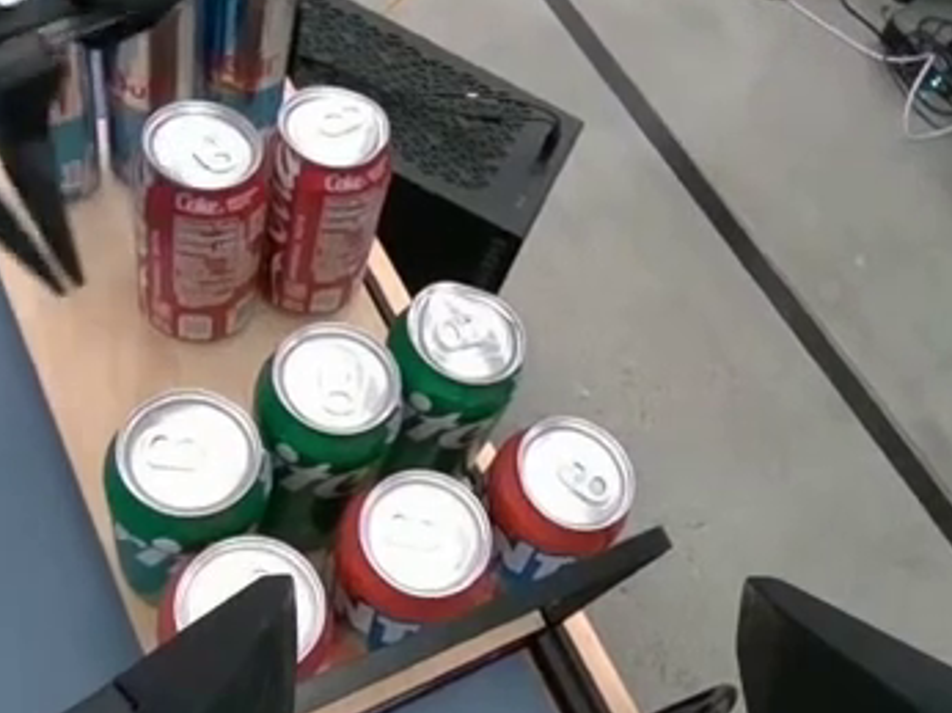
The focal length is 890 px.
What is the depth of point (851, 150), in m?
2.27
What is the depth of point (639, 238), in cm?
192.1
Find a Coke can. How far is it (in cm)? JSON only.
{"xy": [414, 532], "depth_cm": 35.7}
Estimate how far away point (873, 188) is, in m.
2.23
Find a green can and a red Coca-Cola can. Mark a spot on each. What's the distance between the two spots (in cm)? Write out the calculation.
Green can: at (188, 466), depth ≈ 34.4 cm
Red Coca-Cola can: at (334, 133), depth ≈ 44.3 cm
Offset across the image ≈ 17.2 cm
Depth offset = 44.3 − 34.4 = 9.9 cm
Straight-line distance = √(offset across the image² + depth offset²) = √(17.2² + 9.9²) = 19.8 cm
